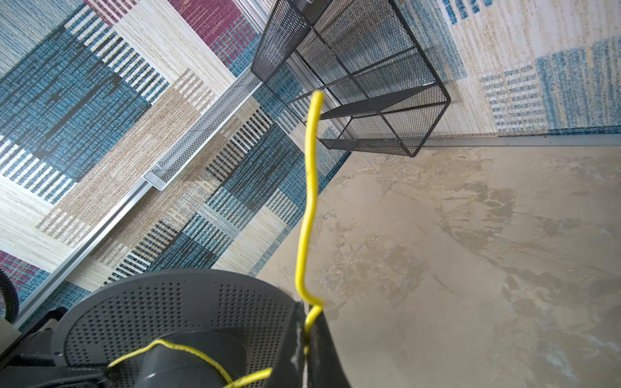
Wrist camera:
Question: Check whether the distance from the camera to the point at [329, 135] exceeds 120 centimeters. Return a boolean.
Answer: False

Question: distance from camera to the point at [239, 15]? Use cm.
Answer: That's 61.4 centimeters.

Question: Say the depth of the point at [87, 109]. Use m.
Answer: Its depth is about 0.529 meters.

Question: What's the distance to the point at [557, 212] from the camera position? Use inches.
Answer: It's 10.1 inches away.

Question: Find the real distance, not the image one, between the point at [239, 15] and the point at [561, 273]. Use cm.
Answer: Estimated: 80.7 centimeters.

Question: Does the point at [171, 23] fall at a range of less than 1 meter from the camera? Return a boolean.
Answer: True

